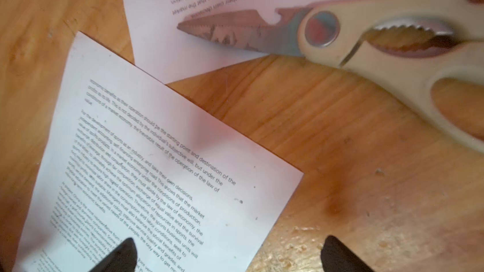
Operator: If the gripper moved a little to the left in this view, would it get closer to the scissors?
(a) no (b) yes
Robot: (a) no
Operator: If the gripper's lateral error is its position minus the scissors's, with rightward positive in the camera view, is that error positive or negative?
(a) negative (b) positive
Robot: (a) negative
